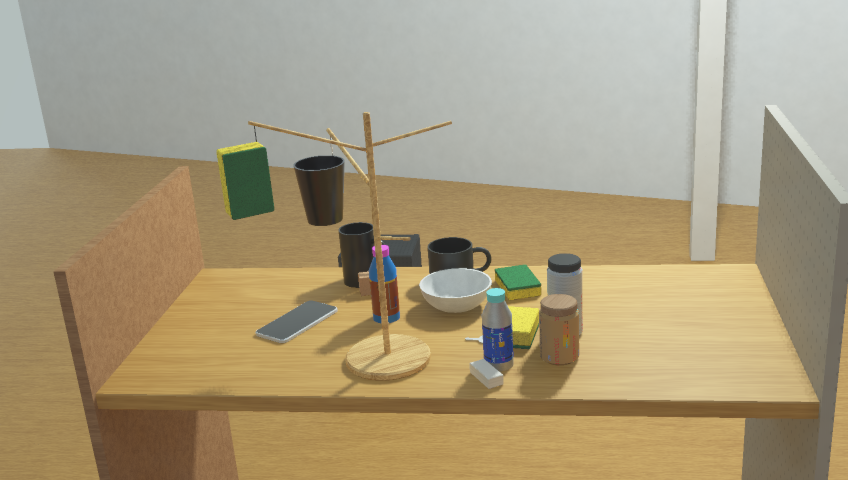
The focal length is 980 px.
Between the jar at [559, 329] and the sponge at [245, 180], the distance is 0.56m.
Relative to the camera, the mug at [454, 254] sits at a depth of 1.91m.
The distance from the camera to the sponge at [245, 180] is 1.43m.
Looking through the camera, the jar at [559, 329] is about 1.60m away.
In camera coordinates, point [687, 227] has a depth of 4.58m.
Along the camera's viewing axis, point [531, 170] is 5.23m out.
The distance between the lens and point [519, 328] is 1.69m.
The scene depth at point [501, 337] is 1.60m.
